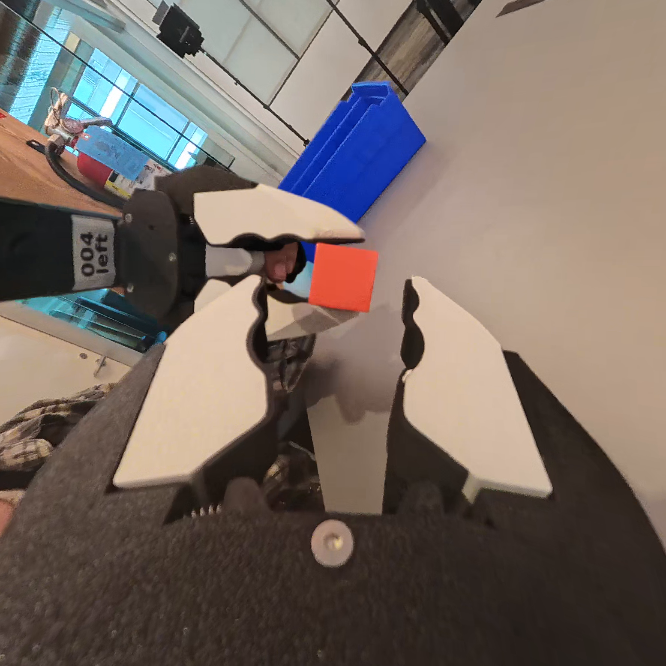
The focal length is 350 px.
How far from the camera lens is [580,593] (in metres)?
0.05

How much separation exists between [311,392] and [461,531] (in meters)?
0.39

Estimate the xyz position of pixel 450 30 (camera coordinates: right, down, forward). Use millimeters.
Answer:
(387, -1013, 1059)

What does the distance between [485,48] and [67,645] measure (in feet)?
2.32

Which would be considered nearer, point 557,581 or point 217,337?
point 557,581

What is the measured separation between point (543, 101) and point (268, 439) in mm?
447

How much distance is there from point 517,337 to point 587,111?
0.23 metres

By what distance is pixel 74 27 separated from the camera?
10.862ft

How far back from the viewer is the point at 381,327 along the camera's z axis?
387 millimetres

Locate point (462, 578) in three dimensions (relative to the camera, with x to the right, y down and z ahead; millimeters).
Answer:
(17, 32, 49)

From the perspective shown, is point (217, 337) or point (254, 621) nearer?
point (254, 621)

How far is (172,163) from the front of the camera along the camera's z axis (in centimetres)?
439.3

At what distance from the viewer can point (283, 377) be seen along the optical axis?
372 millimetres

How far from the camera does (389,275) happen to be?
0.42 meters

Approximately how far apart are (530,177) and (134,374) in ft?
1.19

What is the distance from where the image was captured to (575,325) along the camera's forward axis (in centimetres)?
22.9

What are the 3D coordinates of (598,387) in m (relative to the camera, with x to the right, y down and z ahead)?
(0.154, 0.030, 0.205)

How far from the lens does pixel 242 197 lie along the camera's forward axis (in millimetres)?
161

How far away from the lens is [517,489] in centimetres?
6.3

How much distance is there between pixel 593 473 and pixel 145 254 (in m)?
0.21
